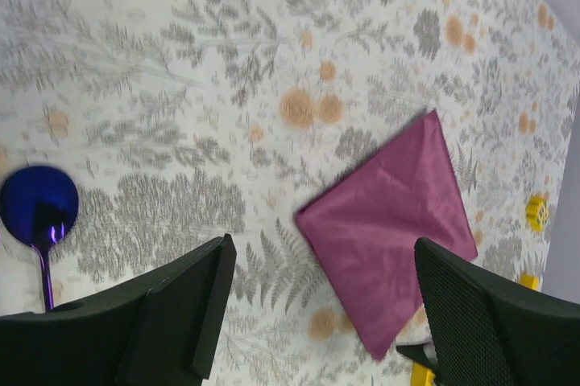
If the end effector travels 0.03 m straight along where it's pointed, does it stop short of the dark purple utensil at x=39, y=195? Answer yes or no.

Yes.

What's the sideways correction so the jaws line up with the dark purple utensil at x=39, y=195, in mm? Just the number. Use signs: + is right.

-185

